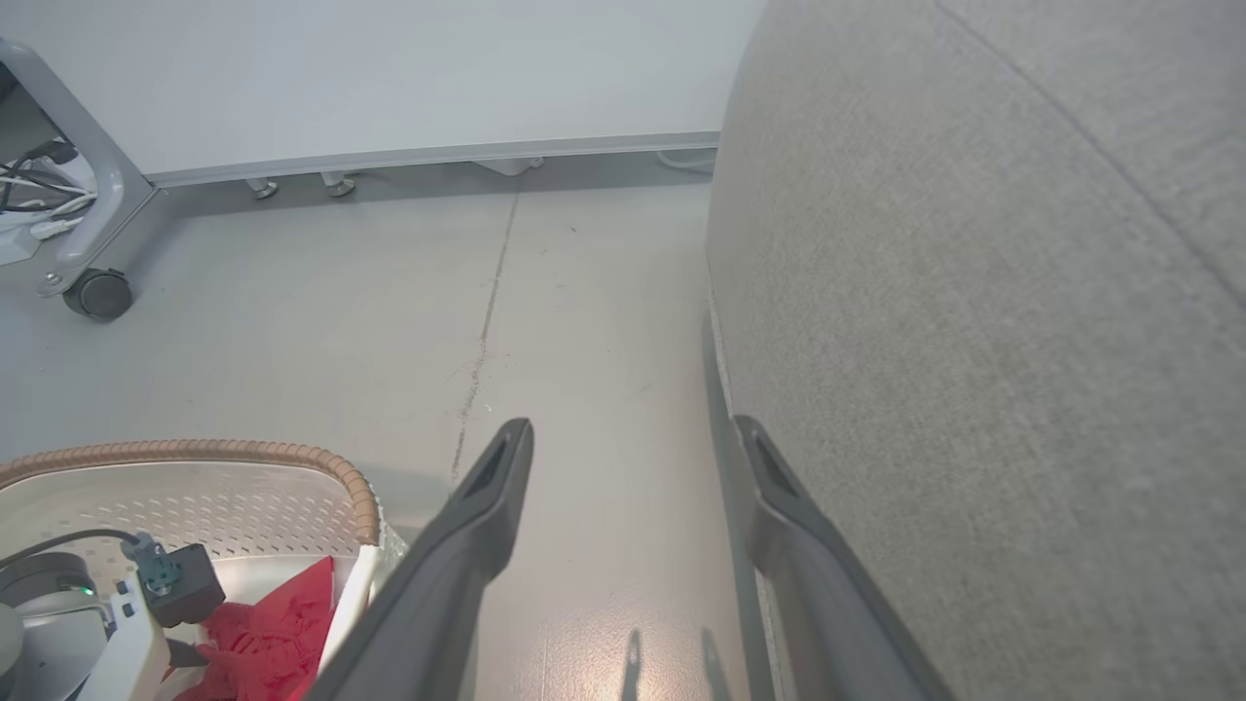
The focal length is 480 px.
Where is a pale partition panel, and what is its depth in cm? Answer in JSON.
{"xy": [389, 78], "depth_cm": 49.5}
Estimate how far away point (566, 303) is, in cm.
50.7
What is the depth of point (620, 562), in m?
0.353
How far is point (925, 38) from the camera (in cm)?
13.9
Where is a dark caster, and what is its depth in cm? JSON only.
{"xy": [98, 294], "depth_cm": 51.0}
